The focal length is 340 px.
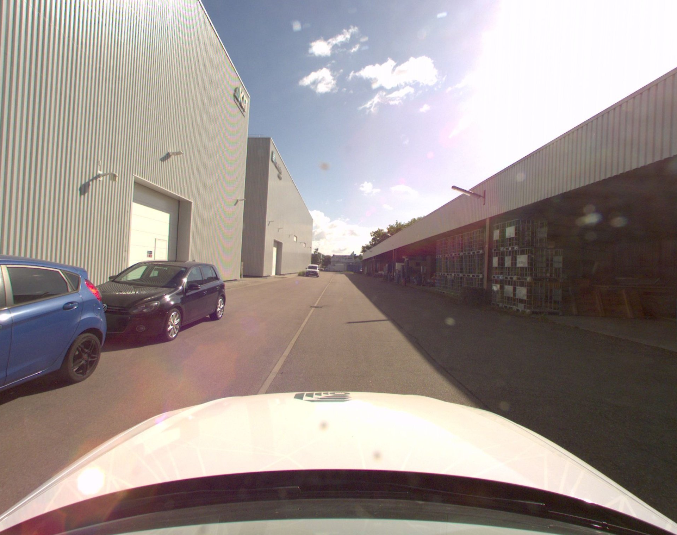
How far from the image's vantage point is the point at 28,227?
26.0 ft

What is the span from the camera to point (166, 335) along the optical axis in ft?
20.2

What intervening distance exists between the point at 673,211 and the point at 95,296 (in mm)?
23763

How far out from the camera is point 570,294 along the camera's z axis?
1282 centimetres

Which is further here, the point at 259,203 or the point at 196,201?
the point at 259,203

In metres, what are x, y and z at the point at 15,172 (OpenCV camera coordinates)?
(-7.60, -2.21, 7.50)

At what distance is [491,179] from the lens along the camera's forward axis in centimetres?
1566

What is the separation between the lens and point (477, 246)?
1700 cm

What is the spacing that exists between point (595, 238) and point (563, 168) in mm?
21223

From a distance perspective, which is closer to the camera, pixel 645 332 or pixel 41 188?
pixel 41 188

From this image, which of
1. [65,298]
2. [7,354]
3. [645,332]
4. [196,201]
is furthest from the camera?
[196,201]

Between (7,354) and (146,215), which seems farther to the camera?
(146,215)

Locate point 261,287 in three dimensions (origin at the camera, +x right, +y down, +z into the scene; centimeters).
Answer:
(-486, 123, 2091)

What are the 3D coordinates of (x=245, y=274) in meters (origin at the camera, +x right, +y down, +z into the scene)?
(-9.75, 0.74, 34.89)

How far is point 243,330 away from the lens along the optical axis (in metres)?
7.66

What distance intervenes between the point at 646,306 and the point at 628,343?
6.58 metres

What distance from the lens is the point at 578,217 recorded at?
21.3 m

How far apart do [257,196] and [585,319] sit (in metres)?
30.0

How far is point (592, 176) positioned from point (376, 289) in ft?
56.6

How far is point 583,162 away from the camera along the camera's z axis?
9807 millimetres

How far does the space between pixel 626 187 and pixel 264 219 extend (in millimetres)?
28060

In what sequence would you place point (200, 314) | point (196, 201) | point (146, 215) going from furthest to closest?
point (196, 201), point (146, 215), point (200, 314)

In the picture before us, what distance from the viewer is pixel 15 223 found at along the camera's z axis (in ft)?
24.9
